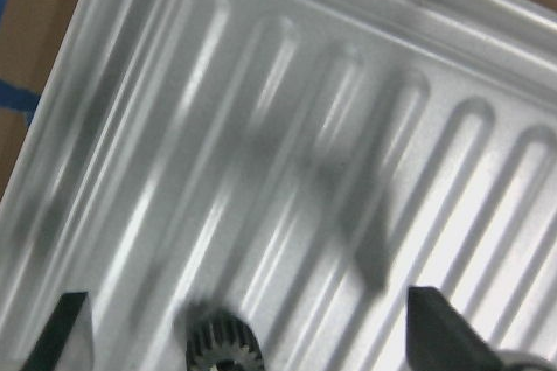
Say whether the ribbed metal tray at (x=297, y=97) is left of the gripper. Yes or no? No.
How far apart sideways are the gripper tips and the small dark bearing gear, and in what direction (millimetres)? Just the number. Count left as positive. +8
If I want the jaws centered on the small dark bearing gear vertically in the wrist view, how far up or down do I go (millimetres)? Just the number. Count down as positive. +11
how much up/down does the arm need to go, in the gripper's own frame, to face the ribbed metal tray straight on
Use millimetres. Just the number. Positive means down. -61
